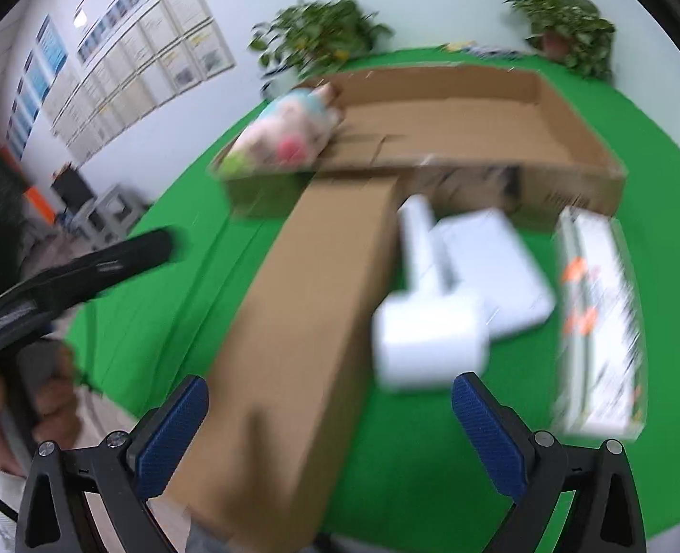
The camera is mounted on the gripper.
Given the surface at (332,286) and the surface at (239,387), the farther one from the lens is the surface at (332,286).
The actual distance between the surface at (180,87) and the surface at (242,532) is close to 2508 mm.
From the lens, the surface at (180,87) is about 1670 mm away.
